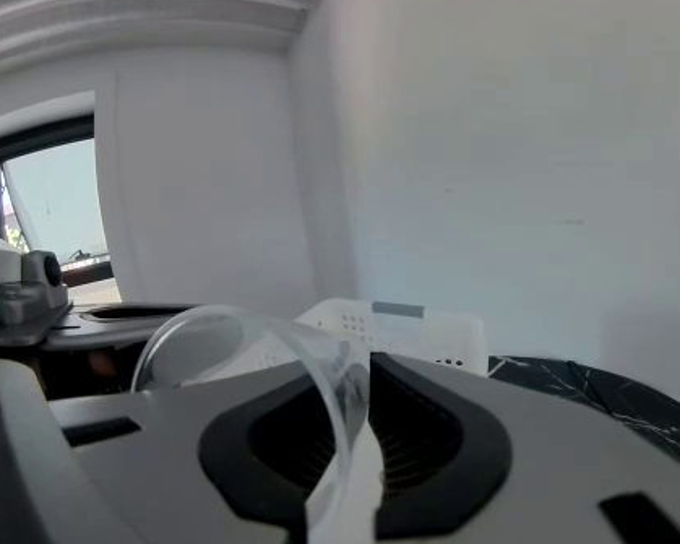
### Seen from the camera, which is farther off, the point at x=375, y=182 or the point at x=474, y=353?
The point at x=375, y=182

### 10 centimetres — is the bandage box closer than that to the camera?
Not in view

### Is the point at x=193, y=233 or is the basket the farther one from the camera?
The point at x=193, y=233

